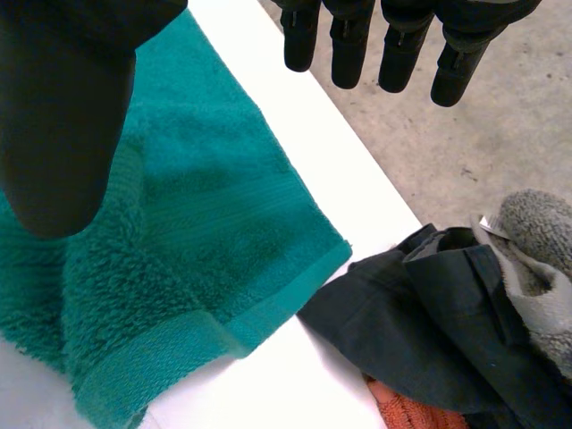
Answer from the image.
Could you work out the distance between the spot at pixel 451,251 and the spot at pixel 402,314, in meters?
0.055 m
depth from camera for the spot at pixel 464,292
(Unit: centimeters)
20.9 cm
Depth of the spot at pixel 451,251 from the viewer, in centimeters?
21.6 cm
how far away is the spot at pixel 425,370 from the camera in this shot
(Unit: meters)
0.216 m
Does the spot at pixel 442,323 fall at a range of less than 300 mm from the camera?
yes
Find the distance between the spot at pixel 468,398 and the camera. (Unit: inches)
8.1 in
